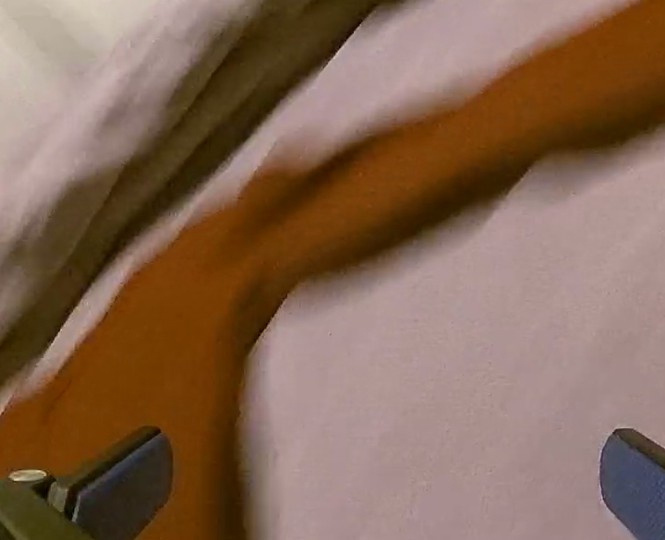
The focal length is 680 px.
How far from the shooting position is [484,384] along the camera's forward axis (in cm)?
21.0

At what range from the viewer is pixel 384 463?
0.721ft

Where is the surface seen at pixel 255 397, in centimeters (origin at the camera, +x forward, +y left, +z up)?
(32.1, 3.7, -6.0)

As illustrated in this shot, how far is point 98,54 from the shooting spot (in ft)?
7.324

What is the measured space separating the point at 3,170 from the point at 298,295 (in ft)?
3.851

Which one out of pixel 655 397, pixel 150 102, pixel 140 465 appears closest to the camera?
pixel 140 465

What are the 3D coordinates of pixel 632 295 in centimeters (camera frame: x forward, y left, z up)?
(18.6, -8.6, -0.7)

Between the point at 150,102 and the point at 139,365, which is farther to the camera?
the point at 150,102

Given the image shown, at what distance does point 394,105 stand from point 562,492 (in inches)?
12.92

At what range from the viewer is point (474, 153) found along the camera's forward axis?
0.931 feet

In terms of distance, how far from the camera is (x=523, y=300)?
22.3cm

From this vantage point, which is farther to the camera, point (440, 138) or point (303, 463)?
point (440, 138)

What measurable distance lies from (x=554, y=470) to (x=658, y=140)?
0.128 m

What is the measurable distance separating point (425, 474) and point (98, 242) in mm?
647

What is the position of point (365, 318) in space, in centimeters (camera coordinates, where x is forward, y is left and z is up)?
(29.4, -1.4, -2.0)

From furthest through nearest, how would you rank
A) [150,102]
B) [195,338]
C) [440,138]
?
[150,102] → [195,338] → [440,138]

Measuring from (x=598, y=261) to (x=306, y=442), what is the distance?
0.130 metres

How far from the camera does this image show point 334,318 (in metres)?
0.312

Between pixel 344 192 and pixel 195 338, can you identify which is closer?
pixel 344 192

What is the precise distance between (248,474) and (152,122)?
0.490 meters

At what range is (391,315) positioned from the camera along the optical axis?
0.920 ft

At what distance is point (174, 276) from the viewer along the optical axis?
1.676 feet

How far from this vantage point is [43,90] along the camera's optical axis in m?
2.261
